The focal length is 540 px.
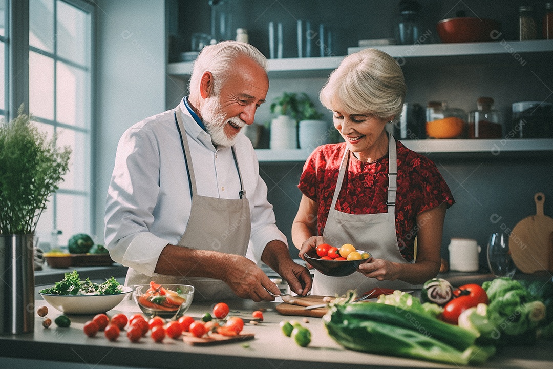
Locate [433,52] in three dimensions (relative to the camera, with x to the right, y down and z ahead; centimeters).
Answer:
(87, -73, 301)

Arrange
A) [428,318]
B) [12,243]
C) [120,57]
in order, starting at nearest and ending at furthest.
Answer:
1. [428,318]
2. [12,243]
3. [120,57]

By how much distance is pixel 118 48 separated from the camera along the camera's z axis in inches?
141

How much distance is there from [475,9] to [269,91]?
140 cm

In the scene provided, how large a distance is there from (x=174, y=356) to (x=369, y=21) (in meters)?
2.91

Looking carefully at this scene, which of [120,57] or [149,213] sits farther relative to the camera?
[120,57]

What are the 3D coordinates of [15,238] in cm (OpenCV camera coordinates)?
(-60, 12, 125)

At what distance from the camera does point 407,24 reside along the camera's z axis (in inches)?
123

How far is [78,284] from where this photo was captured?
147cm

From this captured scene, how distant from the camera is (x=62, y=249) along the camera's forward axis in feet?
10.9

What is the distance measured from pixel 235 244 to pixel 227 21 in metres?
2.07

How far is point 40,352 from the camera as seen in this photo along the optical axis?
1.17 m

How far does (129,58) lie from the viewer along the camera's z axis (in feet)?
11.6

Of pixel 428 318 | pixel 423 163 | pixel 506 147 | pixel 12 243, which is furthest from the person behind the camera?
pixel 506 147

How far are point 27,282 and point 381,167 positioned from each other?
134 centimetres

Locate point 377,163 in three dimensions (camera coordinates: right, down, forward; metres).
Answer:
(0.40, -0.08, 2.13)

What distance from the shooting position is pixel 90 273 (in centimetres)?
285

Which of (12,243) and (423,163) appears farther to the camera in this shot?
(423,163)

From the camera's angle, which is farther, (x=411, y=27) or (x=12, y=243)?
(x=411, y=27)

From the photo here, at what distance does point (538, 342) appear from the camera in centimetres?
121

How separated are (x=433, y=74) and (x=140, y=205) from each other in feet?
7.70

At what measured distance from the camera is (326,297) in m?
1.56

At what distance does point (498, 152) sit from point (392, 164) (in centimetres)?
122
